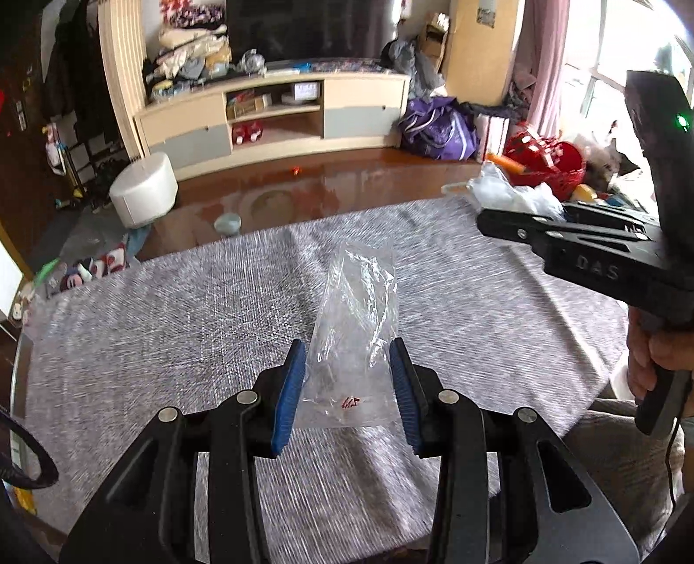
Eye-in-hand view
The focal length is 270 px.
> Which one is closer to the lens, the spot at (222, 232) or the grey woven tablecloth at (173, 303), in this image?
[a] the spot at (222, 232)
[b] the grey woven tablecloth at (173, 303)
[b] the grey woven tablecloth at (173, 303)
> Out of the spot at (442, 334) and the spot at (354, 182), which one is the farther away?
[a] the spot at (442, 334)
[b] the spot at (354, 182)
[b] the spot at (354, 182)
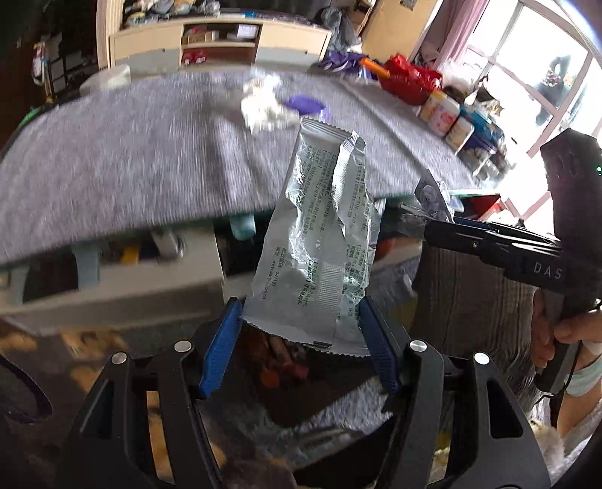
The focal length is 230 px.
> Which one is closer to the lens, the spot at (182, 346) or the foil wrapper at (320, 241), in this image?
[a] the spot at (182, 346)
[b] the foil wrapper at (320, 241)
[a] the spot at (182, 346)
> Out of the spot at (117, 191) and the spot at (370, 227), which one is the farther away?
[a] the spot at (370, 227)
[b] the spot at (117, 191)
[b] the spot at (117, 191)
